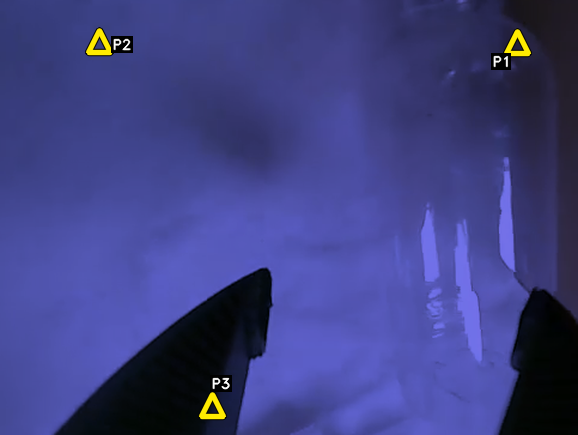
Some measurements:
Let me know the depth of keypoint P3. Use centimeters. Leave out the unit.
9.2
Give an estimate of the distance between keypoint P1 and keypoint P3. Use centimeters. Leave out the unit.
11.9
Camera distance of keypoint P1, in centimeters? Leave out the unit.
14.2
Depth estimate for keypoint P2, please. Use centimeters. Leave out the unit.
13.4
